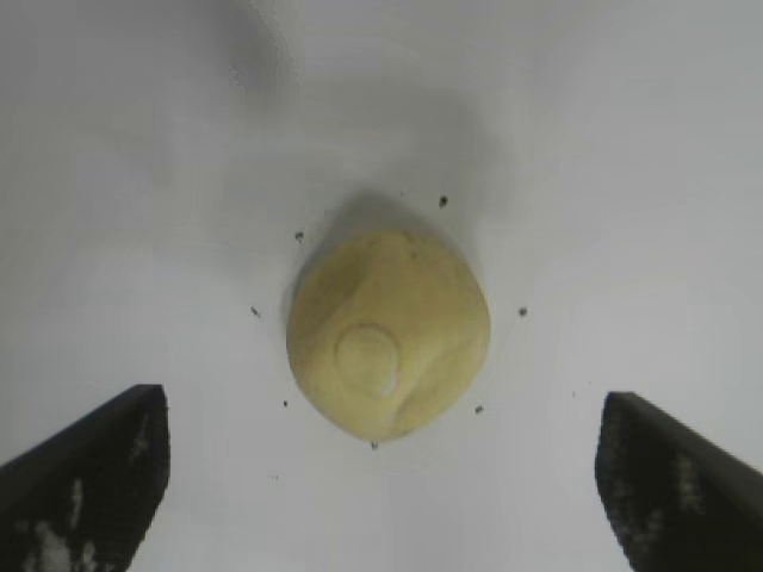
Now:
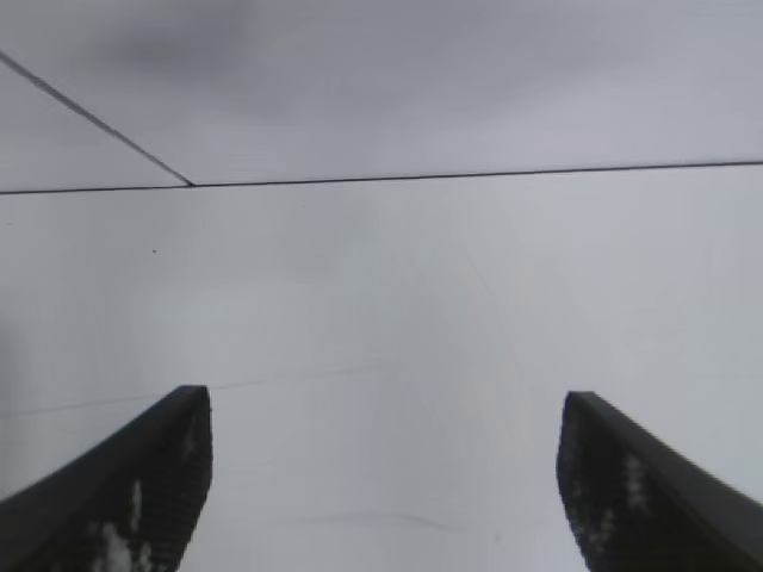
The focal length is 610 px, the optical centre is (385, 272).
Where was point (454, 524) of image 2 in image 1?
out of view
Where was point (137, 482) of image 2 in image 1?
on the gripper
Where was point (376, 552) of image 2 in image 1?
[366, 21]
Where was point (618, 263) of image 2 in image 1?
out of view
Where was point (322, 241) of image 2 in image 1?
out of view
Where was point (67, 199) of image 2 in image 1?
out of view
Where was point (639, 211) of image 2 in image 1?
out of view
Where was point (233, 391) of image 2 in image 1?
out of view
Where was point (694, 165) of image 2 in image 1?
out of view
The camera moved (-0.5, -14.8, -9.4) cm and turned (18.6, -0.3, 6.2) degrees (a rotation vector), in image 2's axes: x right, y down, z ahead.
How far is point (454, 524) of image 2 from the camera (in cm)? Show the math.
Match in image 1: out of view, so can't triangulate
Estimated depth ≈ 29.8 cm
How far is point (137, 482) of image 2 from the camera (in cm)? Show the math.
Match in image 1: it moves with the camera, so can't triangulate
Estimated depth ≈ 8.8 cm
